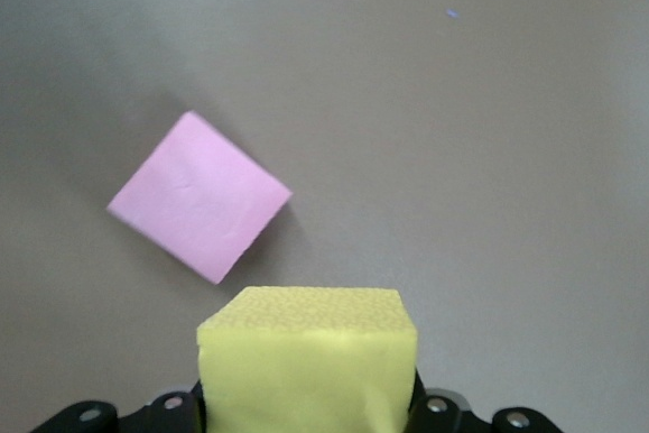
- Would you mind estimating how wide the pink block seen at (x=200, y=199) is? Roughly is fine.
- 6cm
- What's the camera's distance to the matte yellow block seen at (x=307, y=369)? Roughly is fine.
- 11cm
- What depth would a depth sensor at the camera report for the pink block seen at (x=200, y=199)? Roughly is fine.
- 21cm
